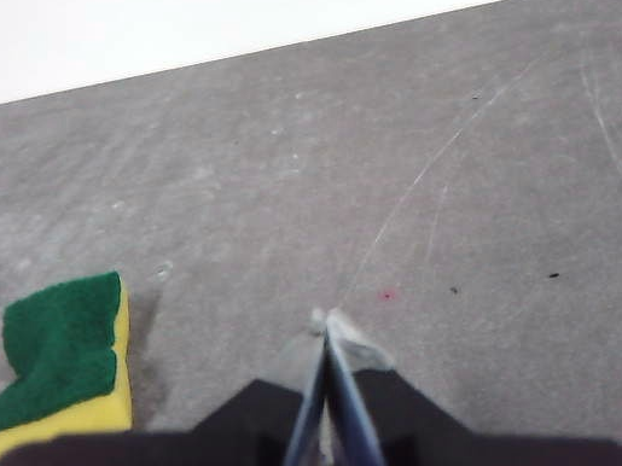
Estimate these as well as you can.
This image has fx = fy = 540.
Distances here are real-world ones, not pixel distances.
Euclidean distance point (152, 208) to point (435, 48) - 368 mm
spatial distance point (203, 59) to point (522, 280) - 617 mm
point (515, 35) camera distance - 591 mm
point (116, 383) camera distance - 260 mm
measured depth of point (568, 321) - 266 mm
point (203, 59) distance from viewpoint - 779 mm
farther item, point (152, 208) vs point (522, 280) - point (152, 208)
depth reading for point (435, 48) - 615 mm
